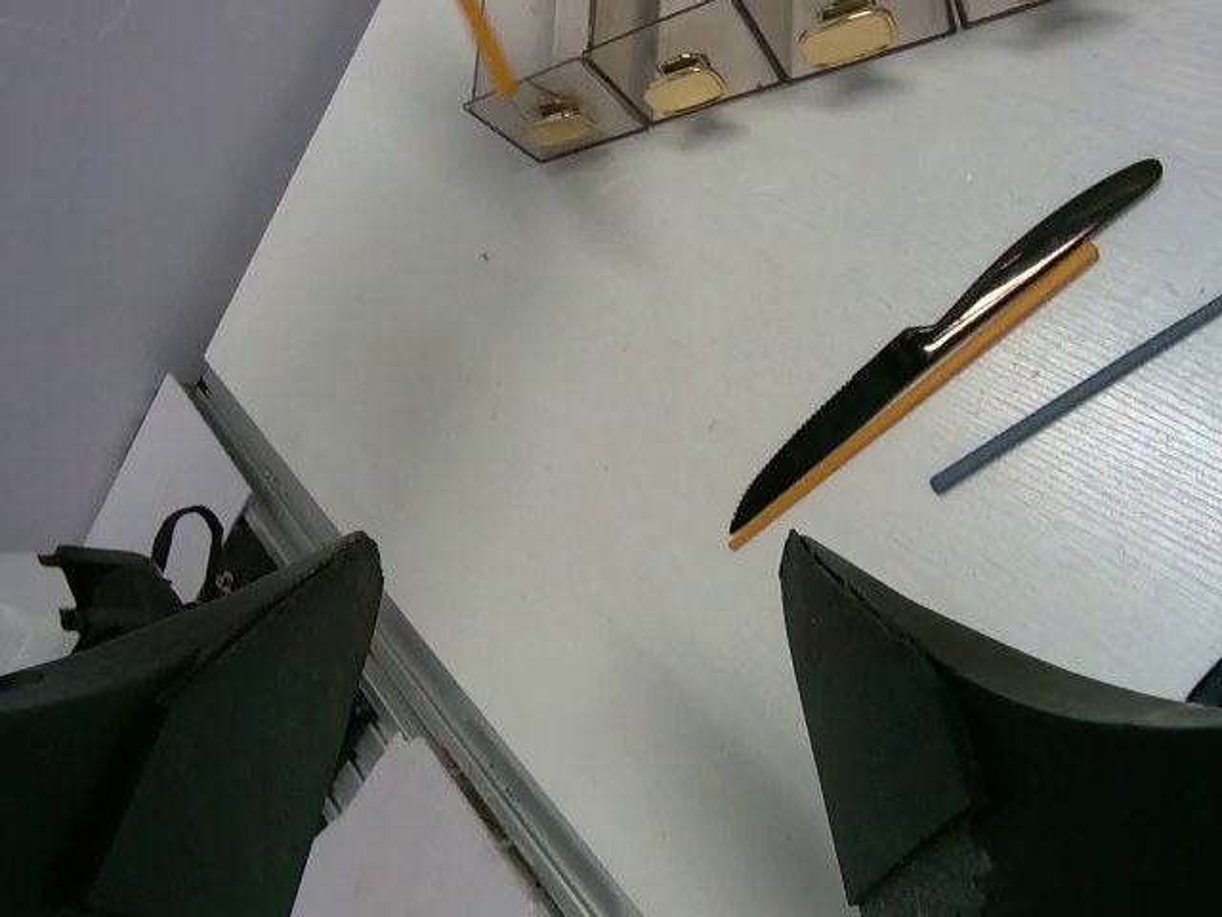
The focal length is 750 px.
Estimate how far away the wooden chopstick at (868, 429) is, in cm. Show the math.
Actual span: about 18.7 cm
Endpoints: (730, 541), (1096, 246)
Apparent span = sqrt((1096 - 730)^2 + (541 - 246)^2) = 470 px
Distance = focal length * actual span / apparent span = 750 * 18.7 / 470 = 29.8 cm
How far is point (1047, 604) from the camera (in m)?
0.275
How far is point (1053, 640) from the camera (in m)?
0.272
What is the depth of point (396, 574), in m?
0.470
